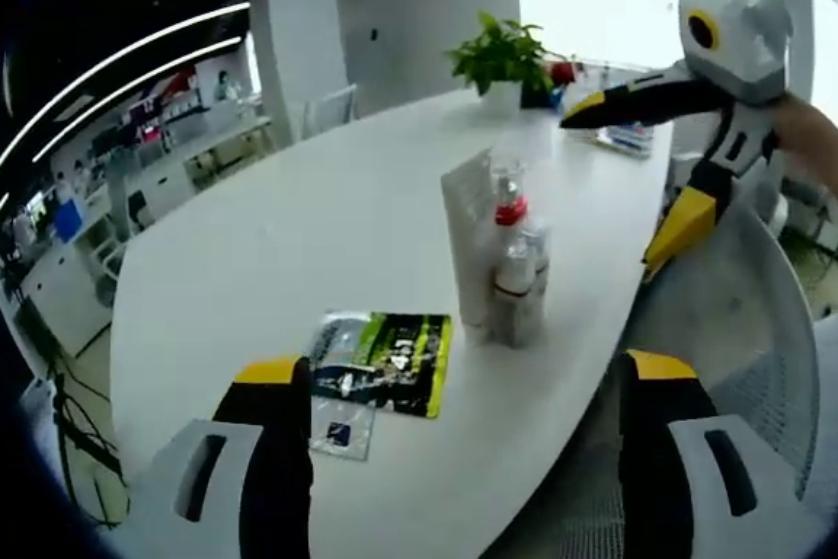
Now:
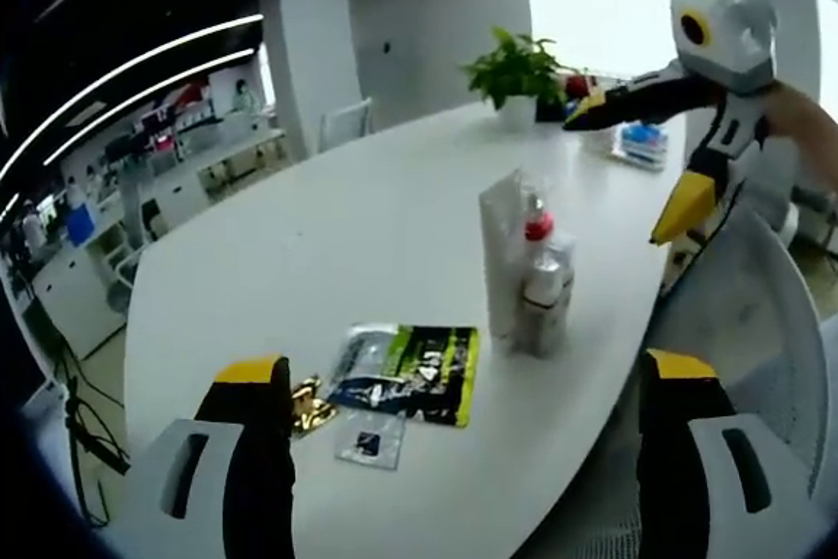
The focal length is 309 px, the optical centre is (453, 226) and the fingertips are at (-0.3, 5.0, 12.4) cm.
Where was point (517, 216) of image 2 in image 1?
[486, 199]
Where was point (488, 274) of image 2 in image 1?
[456, 260]
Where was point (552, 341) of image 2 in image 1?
[527, 330]
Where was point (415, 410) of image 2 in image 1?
[385, 400]
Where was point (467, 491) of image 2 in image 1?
[438, 484]
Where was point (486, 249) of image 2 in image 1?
[453, 234]
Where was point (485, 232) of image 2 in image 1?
[450, 215]
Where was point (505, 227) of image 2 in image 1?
[473, 211]
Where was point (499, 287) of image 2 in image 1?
[469, 274]
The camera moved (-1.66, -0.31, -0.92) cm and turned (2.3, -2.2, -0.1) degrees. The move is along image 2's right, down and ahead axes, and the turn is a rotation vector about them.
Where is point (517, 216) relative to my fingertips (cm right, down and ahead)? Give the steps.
Match in image 1: (486, 199)
Lens distortion: small
Without the rotation = (486, 199) rotated by (-2.3, 2.2, 0.1) degrees = (498, 211)
Disparity in x = 498 - 517 = -19 px
Pixels from centre = 498 - 453 = 45 px
Depth = (focal length * move right - pixels from centre * move ahead) / disparity = (309 * (-1.66) - 45 * (-0.92)) / (-19) = (-512.94 - (-41.4)) / (-19) = -471.54 / (-19) = 24.8 cm
Right of the camera = (x - centre x) * depth / focal length = (517 - 453) * 24.8 / 309 = 5.1 cm
Down from the camera = (y - centre y) * depth / focal length = (216 - 226) * 24.8 / 309 = -0.8 cm
Offset = (right, down, depth) - fingertips = (5.1, -0.8, 24.8) - (-0.3, 5.0, 12.4) = (5.4, -5.8, 12.4) cm
Between the fingers? no
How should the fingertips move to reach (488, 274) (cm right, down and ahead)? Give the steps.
Match in image 1: (456, 260)
Lens distortion: small
Without the rotation = (456, 260) rotated by (-2.3, 2.2, 0.1) degrees = (468, 273)
Disparity in x = 468 - 488 = -20 px
Pixels from centre = 468 - 453 = 15 px
Depth = (focal length * move right - pixels from centre * move ahead) / disparity = (309 * (-1.66) - 15 * (-0.92)) / (-20) = (-512.94 - (-13.8)) / (-20) = -499.14 / (-20) = 25.0 cm
Right of the camera = (x - centre x) * depth / focal length = (488 - 453) * 25.0 / 309 = 2.8 cm
Down from the camera = (y - centre y) * depth / focal length = (274 - 226) * 25.0 / 309 = 3.9 cm
Offset = (right, down, depth) - fingertips = (2.8, 3.9, 25.0) - (-0.3, 5.0, 12.4) = (3.1, -1.1, 12.6) cm
Between the fingers? no
